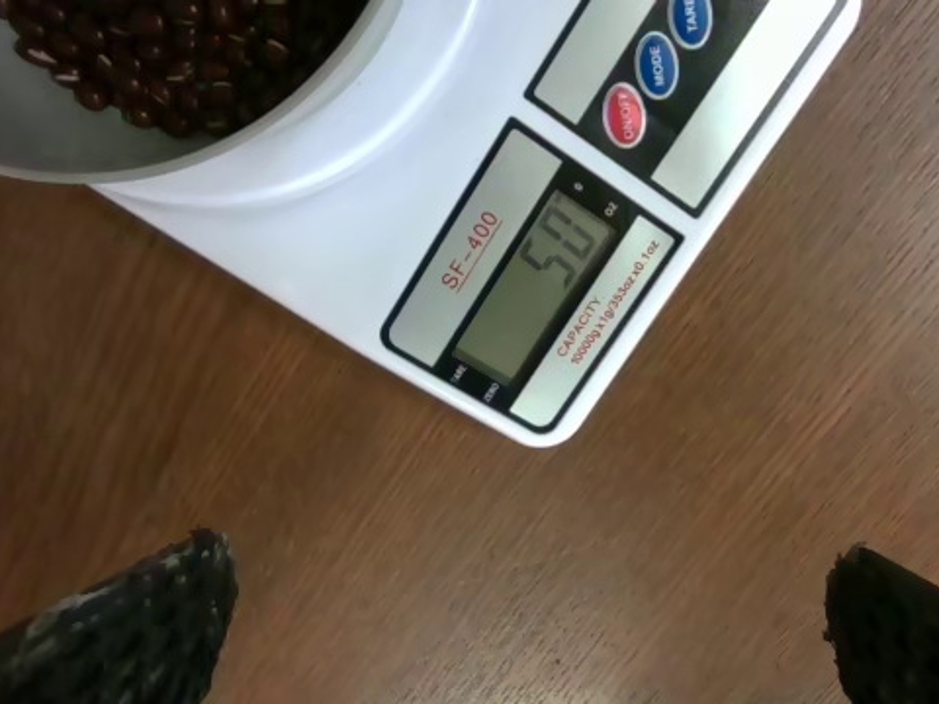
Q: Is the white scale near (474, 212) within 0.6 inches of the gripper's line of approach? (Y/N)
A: N
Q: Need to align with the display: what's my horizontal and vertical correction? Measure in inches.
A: 0.1 to the right, 0.7 up
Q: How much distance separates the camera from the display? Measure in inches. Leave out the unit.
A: 6.7
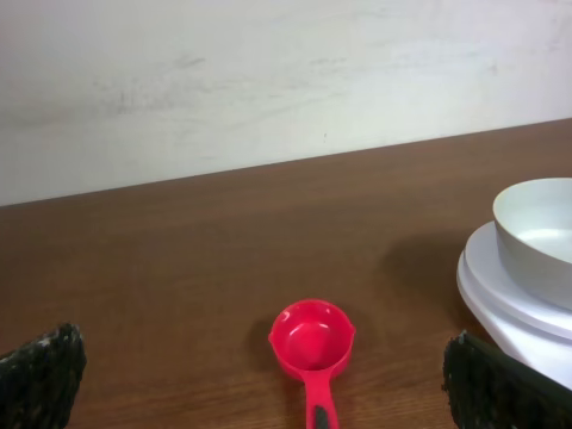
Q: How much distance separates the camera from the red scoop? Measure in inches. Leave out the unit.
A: 11.9
